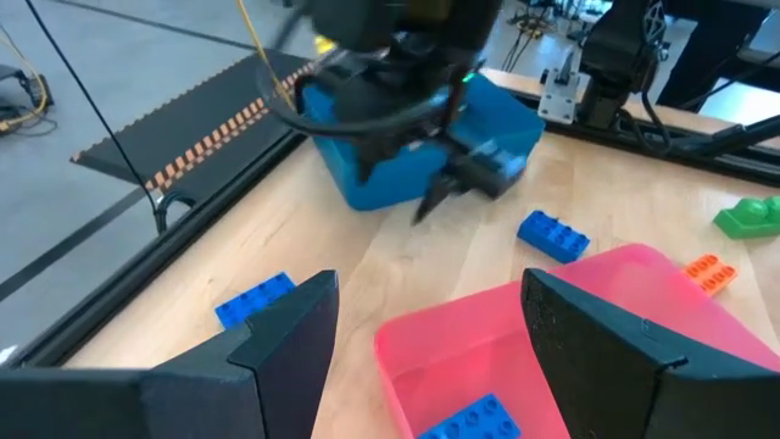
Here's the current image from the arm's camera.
Moving the blue brick near (x=542, y=232) over to the green block near (x=746, y=221) requires a horizontal shift in the frame to the right.
For the green block near (x=746, y=221) to end up where the orange block near (x=708, y=272) is, the camera-frame move is 8.5 centimetres left, 5.0 centimetres down and 5.4 centimetres back.
